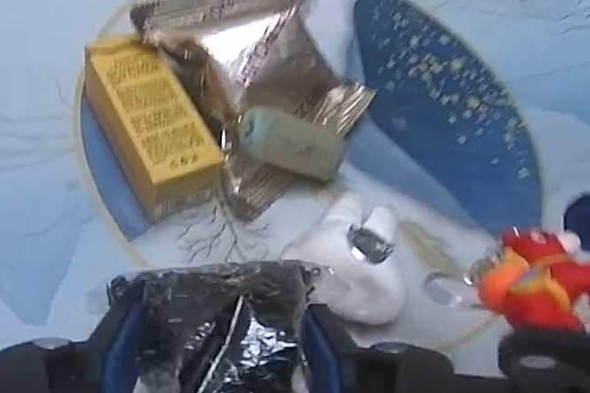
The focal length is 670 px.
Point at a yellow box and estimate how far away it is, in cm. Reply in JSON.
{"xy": [152, 124], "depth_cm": 25.7}
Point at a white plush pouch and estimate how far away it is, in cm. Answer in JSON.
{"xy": [358, 268], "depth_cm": 24.4}
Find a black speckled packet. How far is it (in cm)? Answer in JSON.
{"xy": [228, 357], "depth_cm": 13.5}
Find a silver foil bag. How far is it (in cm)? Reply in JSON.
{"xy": [242, 62], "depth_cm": 27.5}
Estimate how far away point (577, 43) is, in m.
0.413
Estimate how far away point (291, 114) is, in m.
0.288
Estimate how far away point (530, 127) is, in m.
0.350
